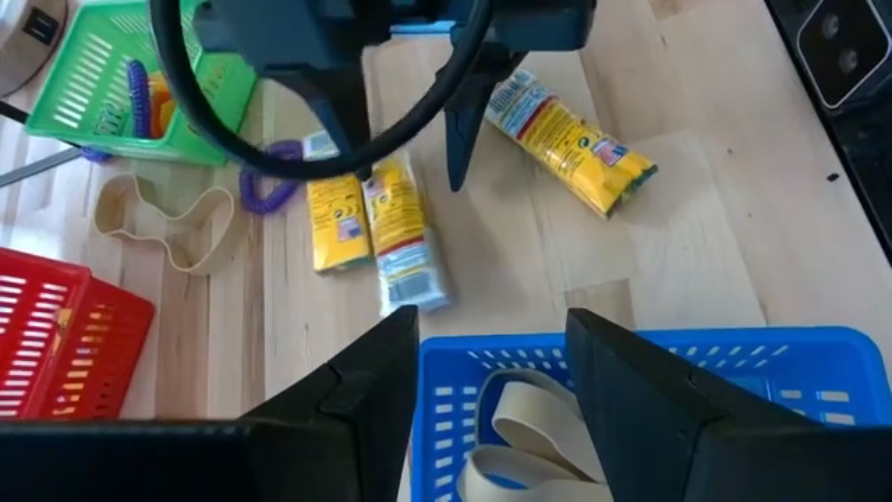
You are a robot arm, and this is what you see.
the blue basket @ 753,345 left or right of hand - right
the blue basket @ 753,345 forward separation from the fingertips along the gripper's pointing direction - 35 mm
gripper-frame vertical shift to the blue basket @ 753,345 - down by 25 mm
